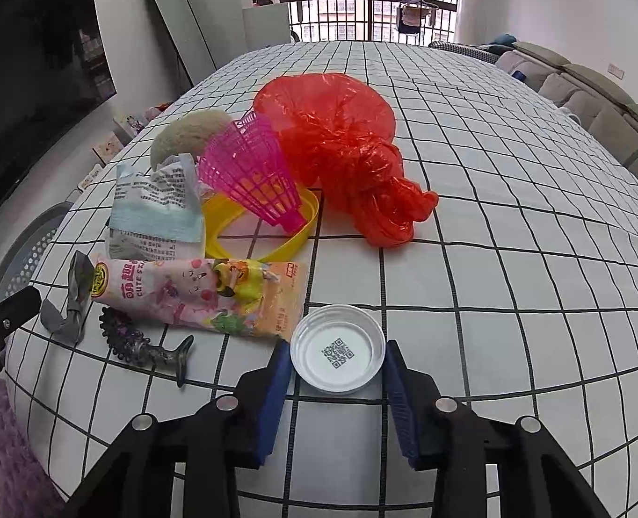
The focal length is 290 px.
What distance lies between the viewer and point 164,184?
0.135 meters

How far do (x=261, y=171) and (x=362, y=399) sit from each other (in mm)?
118

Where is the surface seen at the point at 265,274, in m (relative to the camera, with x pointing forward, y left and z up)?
(0.131, 0.024, -0.007)

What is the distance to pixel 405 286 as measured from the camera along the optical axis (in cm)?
14.4

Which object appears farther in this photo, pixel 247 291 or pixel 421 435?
pixel 247 291

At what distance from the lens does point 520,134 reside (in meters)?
0.278

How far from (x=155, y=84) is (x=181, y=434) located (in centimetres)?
204.4

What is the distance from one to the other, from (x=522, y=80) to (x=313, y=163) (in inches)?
105.08

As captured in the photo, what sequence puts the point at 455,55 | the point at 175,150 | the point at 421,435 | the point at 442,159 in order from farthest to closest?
1. the point at 455,55
2. the point at 442,159
3. the point at 175,150
4. the point at 421,435

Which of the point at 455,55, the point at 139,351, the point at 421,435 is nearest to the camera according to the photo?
the point at 421,435

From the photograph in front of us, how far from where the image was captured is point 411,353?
0.121 metres

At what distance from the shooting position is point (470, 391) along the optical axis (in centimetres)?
10.6

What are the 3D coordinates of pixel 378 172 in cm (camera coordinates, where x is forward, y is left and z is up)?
(14.0, -2.9, 4.5)

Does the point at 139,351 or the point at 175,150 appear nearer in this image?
the point at 139,351

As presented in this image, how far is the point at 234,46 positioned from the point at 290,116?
2.225m

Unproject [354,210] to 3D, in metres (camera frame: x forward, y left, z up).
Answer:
(0.157, -0.019, 0.027)

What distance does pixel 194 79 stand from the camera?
151.0cm

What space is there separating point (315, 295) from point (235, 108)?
1.047ft

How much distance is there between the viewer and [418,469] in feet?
0.187

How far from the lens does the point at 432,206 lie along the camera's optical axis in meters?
0.147

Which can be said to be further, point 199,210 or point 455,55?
point 455,55

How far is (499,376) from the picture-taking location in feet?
0.352

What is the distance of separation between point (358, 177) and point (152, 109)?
1677 millimetres
